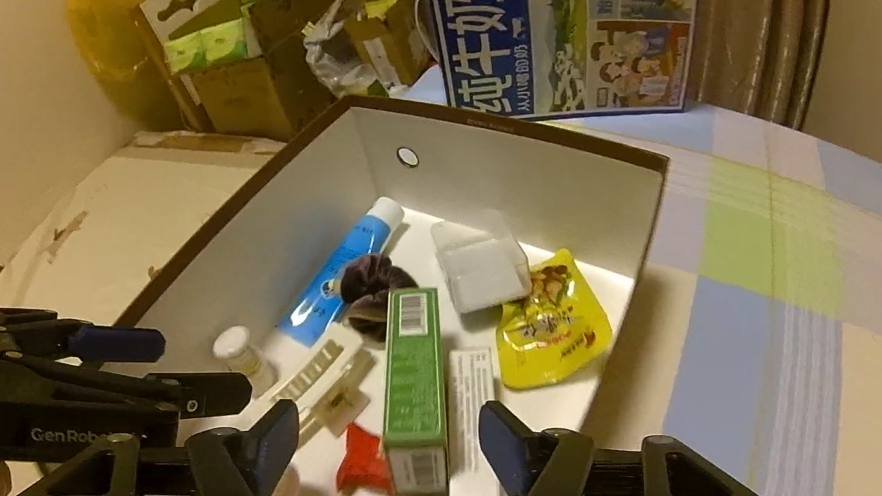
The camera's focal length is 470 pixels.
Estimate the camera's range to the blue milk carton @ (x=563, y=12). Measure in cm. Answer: 36.2 cm
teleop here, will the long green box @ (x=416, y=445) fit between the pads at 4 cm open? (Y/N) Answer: Y
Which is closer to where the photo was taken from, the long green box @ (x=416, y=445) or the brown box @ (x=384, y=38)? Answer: the long green box
